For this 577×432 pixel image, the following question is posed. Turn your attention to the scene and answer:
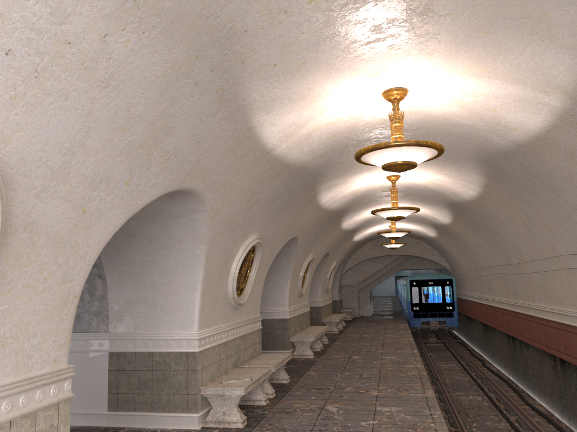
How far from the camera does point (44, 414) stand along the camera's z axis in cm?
367

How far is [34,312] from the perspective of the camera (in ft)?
11.7

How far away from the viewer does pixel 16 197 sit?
3.14 meters

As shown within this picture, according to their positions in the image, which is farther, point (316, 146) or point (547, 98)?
point (316, 146)

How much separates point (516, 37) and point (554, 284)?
652 cm

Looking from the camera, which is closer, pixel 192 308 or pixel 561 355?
pixel 192 308

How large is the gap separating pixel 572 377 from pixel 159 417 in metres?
7.33

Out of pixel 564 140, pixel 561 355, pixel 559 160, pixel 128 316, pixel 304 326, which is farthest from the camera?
pixel 304 326

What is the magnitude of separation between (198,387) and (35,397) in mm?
3166

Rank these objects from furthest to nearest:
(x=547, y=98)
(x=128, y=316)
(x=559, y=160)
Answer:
(x=128, y=316) > (x=559, y=160) > (x=547, y=98)

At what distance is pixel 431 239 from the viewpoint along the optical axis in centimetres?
2127

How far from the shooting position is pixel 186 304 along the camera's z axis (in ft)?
21.9

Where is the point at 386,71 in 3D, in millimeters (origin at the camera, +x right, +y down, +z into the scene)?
(1022, -1517, 5224)

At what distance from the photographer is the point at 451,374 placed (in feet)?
51.6

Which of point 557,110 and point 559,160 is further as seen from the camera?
point 559,160

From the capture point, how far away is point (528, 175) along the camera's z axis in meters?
7.39

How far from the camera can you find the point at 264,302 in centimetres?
1259

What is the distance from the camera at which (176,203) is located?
19.2 ft

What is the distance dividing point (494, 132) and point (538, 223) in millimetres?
2916

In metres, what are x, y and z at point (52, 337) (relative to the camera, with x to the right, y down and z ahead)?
(-1.79, 0.92, 3.78)

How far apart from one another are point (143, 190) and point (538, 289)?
29.5ft

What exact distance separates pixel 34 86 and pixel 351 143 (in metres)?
5.34

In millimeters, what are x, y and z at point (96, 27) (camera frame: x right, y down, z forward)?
(-1109, -1090, 2889)
